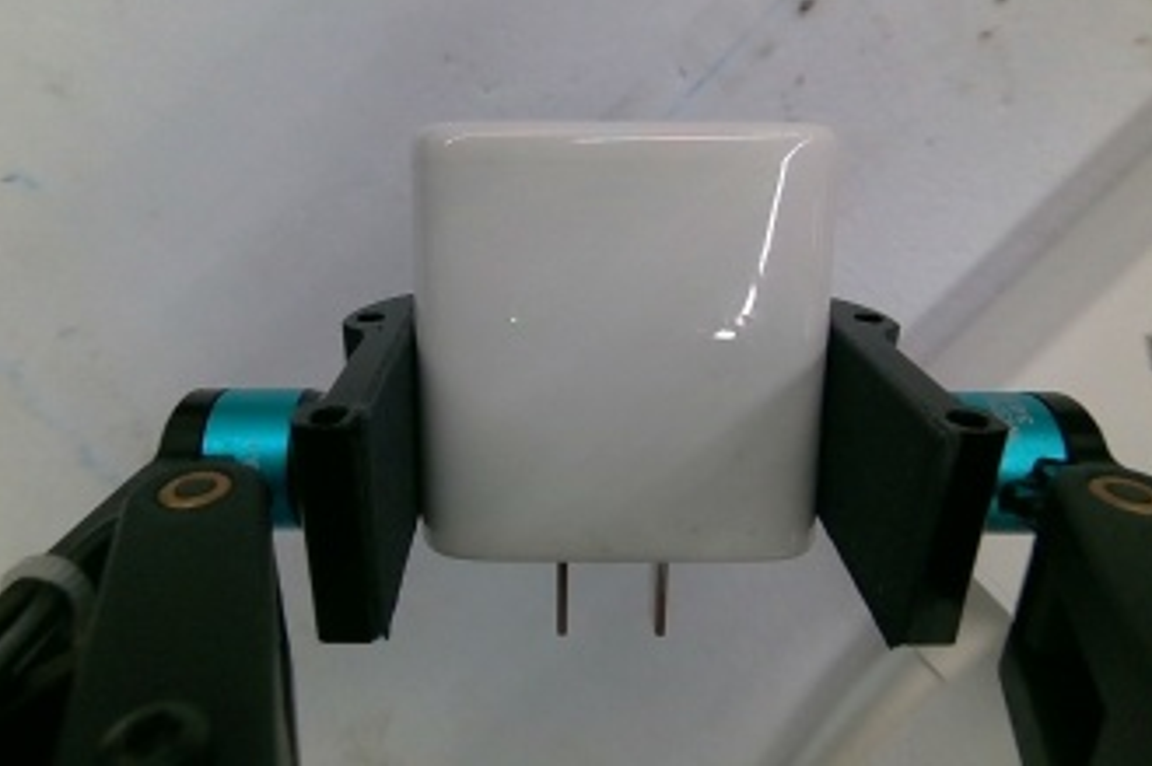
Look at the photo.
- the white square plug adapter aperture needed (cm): 4.8
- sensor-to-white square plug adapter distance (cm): 8.8
